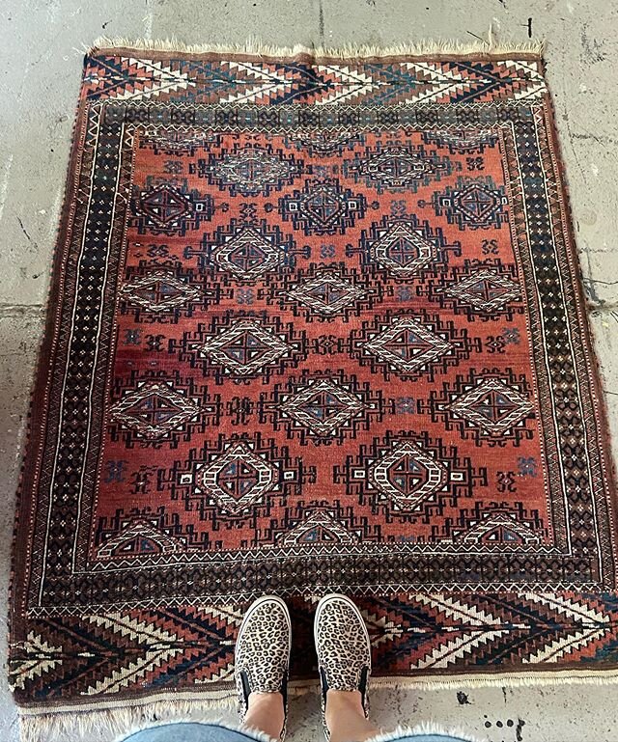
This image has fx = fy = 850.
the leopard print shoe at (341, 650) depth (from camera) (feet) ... 5
